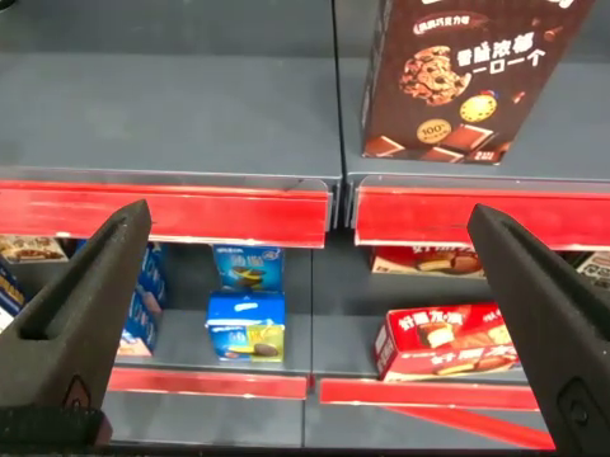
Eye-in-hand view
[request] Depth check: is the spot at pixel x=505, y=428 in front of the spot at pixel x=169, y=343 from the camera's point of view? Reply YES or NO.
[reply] NO
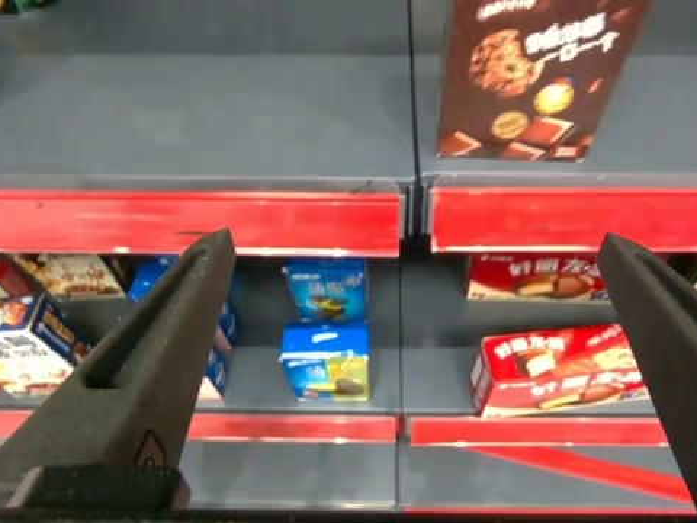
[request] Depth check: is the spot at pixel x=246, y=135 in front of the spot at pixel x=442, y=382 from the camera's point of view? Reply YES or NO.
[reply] YES
